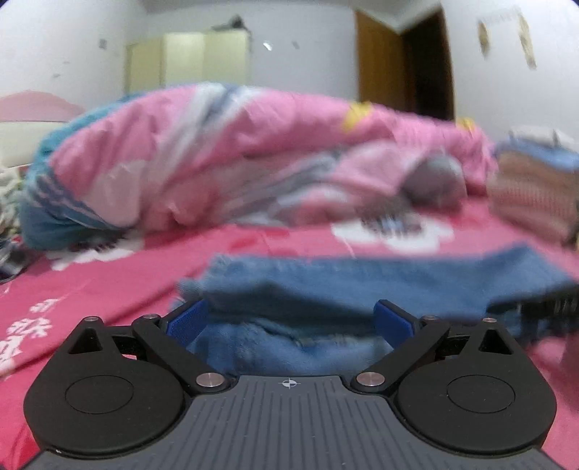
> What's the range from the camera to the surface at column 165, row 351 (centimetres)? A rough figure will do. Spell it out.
seven centimetres
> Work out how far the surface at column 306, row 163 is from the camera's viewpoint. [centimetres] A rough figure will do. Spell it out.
fifty-four centimetres
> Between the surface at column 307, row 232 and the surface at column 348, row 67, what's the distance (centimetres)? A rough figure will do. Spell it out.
two hundred fifty-six centimetres
